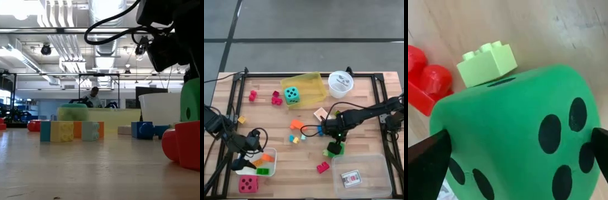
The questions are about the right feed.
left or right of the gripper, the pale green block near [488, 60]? Left for the pale green block near [488, 60].
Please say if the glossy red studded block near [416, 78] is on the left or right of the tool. Left, I think.
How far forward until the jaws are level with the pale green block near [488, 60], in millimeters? Something like 26 millimeters.
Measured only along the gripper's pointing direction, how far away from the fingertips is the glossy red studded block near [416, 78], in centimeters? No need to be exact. 7 centimeters forward.
